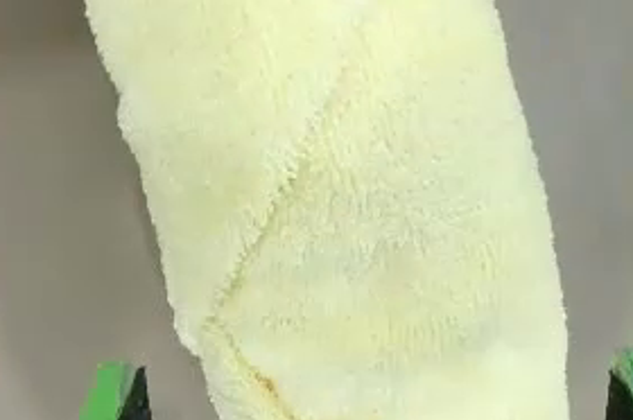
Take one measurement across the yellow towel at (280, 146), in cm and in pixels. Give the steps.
Actual size ≈ 7.3 cm
Edge pixels: (142, 179), (514, 92)
Size in the image = √((514 - 142)² + (179 - 92)²) = 382 px
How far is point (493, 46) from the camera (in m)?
0.149
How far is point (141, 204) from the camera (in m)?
0.191
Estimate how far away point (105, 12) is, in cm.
14.2
